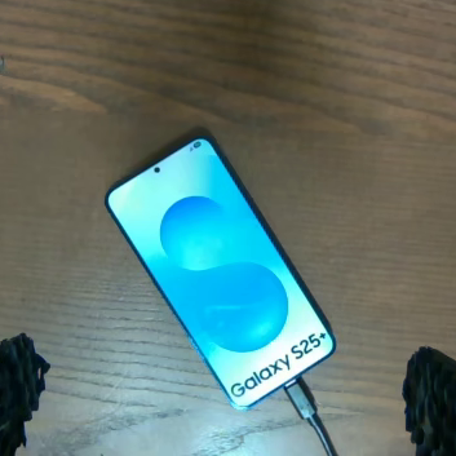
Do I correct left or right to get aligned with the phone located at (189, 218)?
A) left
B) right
A

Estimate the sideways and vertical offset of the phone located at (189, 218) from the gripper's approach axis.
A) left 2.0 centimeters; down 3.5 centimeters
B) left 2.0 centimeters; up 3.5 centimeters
A

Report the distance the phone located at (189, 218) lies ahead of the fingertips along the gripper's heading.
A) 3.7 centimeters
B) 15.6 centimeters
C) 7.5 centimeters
B

